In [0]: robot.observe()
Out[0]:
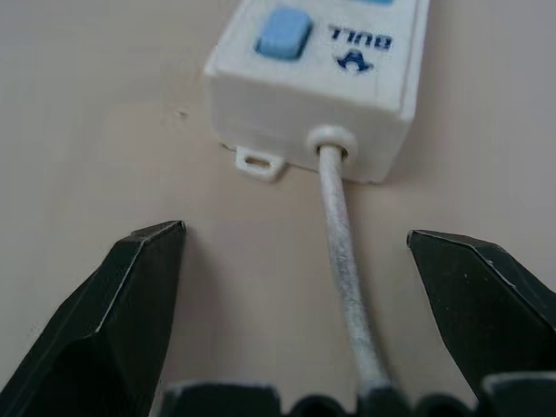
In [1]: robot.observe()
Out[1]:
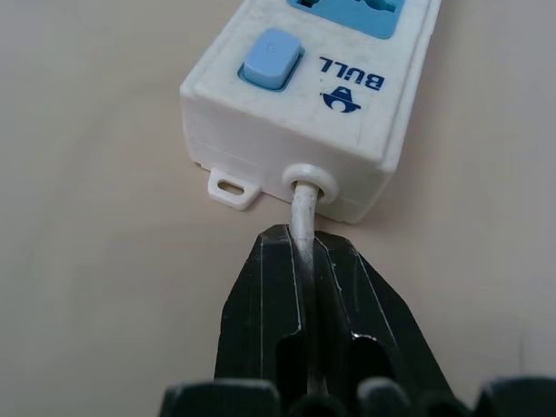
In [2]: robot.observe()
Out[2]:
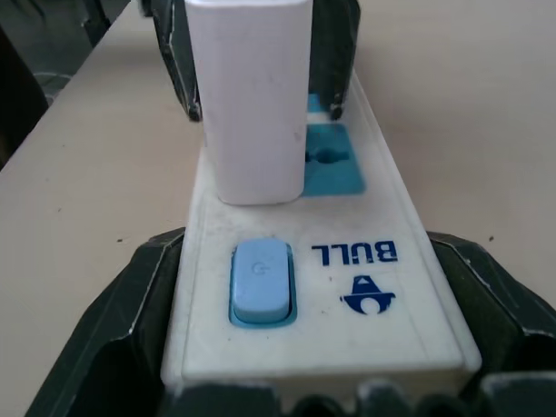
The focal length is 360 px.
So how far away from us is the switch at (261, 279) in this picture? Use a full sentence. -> The camera sees the switch at (261, 279) at a depth of 7.1 centimetres.
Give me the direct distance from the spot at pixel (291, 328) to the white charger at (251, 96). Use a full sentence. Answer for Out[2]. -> The white charger at (251, 96) lies at a distance from the spot at pixel (291, 328) of about 4.5 centimetres.
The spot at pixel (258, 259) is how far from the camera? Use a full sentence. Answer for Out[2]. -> The depth at the spot at pixel (258, 259) is 7.4 centimetres.
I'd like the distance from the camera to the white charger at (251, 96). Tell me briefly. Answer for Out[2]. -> The white charger at (251, 96) sits 7.0 centimetres from the camera.
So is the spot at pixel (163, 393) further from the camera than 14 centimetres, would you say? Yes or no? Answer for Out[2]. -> No
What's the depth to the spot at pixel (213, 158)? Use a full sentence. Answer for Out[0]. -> Looking through the camera, the spot at pixel (213, 158) is about 12.7 centimetres away.
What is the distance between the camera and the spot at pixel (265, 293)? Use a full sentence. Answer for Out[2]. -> Relative to the camera, the spot at pixel (265, 293) sits at a depth of 6.9 centimetres.
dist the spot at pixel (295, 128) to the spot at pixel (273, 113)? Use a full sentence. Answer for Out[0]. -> The segment joining the spot at pixel (295, 128) and the spot at pixel (273, 113) has a length of 0.8 centimetres.
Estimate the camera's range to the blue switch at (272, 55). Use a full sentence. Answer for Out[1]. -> The picture puts the blue switch at (272, 55) at a depth of 9.5 centimetres.
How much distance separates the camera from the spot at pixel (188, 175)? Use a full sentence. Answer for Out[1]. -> The spot at pixel (188, 175) has a depth from the camera of 12.6 centimetres.
